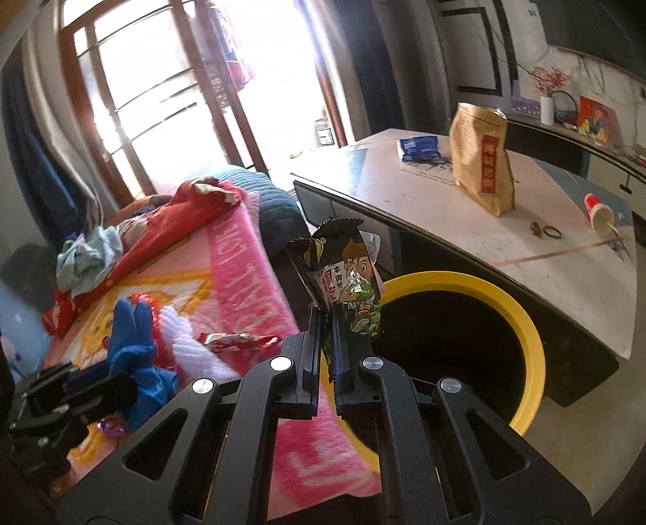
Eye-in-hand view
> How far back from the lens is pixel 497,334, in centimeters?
Estimated at 26.6 cm.
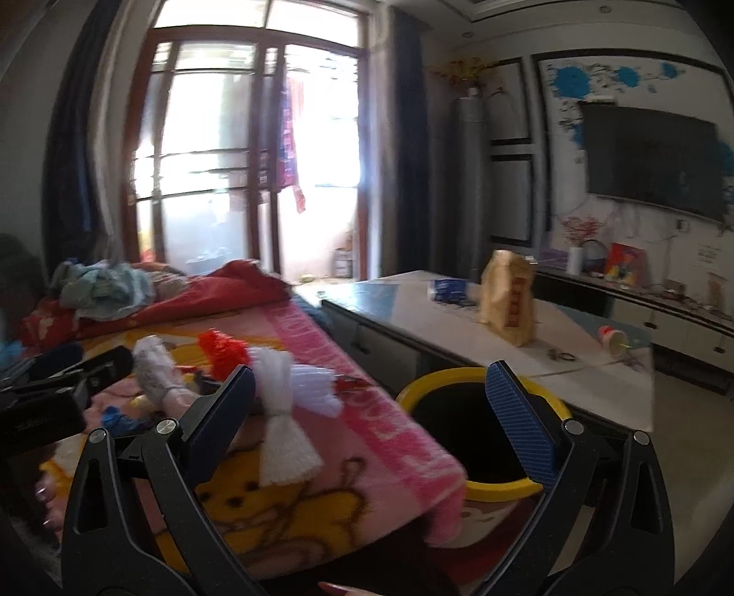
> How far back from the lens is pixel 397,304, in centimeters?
Estimated at 109.4 cm.
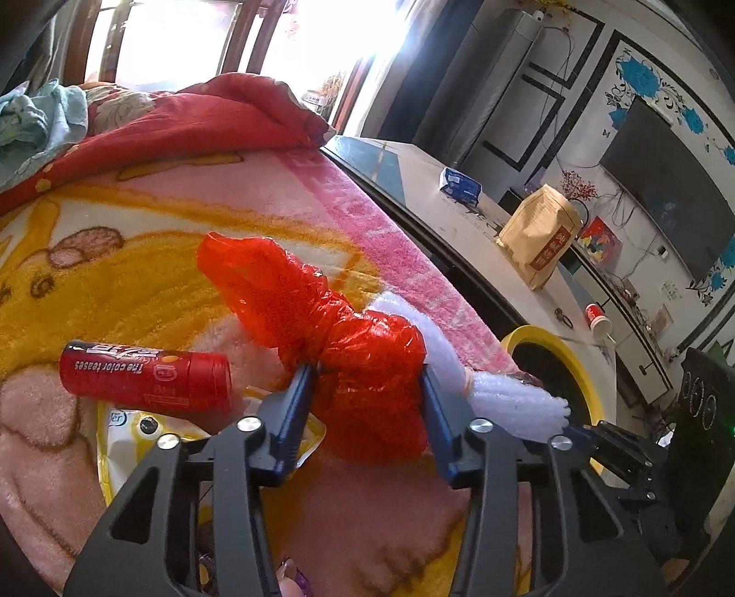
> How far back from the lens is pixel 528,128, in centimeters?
Estimated at 164.3 cm.
